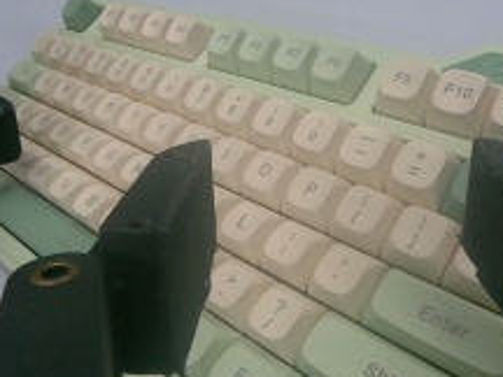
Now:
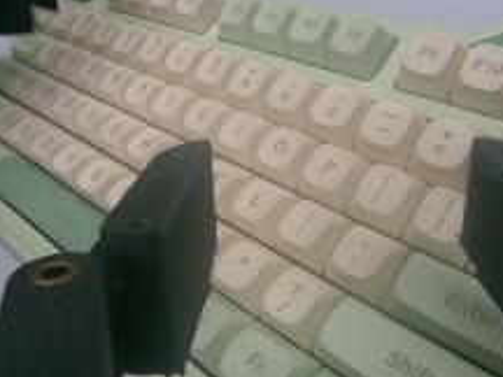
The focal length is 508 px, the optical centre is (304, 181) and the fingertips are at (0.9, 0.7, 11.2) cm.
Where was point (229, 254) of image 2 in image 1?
[217, 274]
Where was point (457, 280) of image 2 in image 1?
[430, 294]
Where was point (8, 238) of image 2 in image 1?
[6, 261]
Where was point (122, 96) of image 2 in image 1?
[115, 123]
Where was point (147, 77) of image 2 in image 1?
[139, 105]
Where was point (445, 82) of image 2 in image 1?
[419, 106]
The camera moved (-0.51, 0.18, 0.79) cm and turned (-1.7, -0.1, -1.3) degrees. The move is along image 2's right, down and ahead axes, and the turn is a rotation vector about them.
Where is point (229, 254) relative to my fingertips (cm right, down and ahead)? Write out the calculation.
In image 1: (217, 274)
Lens distortion: small
Corrected for the turn = (217, 274) rotated by (1.7, 0.1, 1.3) degrees = (216, 257)
Parallax in x = 216 - 229 = -13 px
Pixels from centre = 216 - 304 = -88 px
Depth = (focal length * move right - pixels from centre * move ahead) / parallax = (508 * (-0.51) - (-88) * 0.79) / (-13) = (-259.08 - (-69.52)) / (-13) = -189.56 / (-13) = 14.6 cm
Right of the camera = (x - centre x) * depth / focal length = (229 - 304) * 14.6 / 508 = -2.2 cm
Down from the camera = (y - centre y) * depth / focal length = (254 - 181) * 14.6 / 508 = 2.1 cm
From the fingertips = (right, down, depth) - fingertips = (-2.2, 2.1, 14.6) - (0.9, 0.7, 11.2) = (-3.1, 1.4, 3.4) cm
Between the fingers? no
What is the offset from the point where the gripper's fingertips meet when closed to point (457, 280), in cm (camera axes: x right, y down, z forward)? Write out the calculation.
In image 1: (430, 294)
Lens distortion: small
Corrected for the turn = (430, 294) rotated by (1.7, 0.1, 1.3) degrees = (428, 281)
Parallax in x = 428 - 457 = -29 px
Pixels from centre = 428 - 304 = 124 px
Depth = (focal length * move right - pixels from centre * move ahead) / parallax = (508 * (-0.51) - 124 * 0.79) / (-29) = (-259.08 - 97.96) / (-29) = -357.04 / (-29) = 12.3 cm
Right of the camera = (x - centre x) * depth / focal length = (457 - 304) * 12.3 / 508 = 3.7 cm
Down from the camera = (y - centre y) * depth / focal length = (280 - 181) * 12.3 / 508 = 2.4 cm
From the fingertips = (right, down, depth) - fingertips = (3.7, 2.4, 12.3) - (0.9, 0.7, 11.2) = (2.8, 1.7, 1.1) cm
Between the fingers? no
